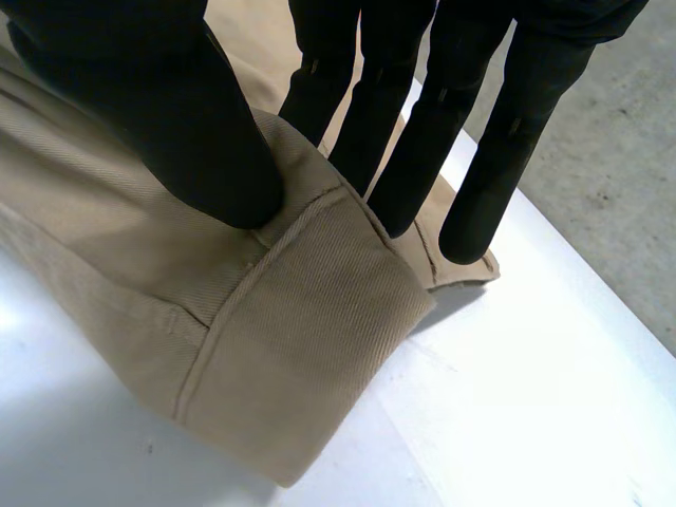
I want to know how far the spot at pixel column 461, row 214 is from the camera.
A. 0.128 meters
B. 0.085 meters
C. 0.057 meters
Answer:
A
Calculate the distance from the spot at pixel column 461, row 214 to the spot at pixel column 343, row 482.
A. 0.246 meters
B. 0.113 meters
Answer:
B
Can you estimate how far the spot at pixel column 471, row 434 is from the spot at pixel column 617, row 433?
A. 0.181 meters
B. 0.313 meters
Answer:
A
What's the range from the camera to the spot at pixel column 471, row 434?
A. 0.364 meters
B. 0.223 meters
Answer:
B
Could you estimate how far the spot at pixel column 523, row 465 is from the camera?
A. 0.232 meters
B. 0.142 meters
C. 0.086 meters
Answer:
A
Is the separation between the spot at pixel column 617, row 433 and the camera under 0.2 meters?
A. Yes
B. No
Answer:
B
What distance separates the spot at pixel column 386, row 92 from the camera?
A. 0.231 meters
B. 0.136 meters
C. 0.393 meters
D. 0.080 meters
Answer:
B
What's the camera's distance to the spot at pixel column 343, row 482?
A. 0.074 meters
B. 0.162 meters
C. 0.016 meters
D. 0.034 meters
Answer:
B
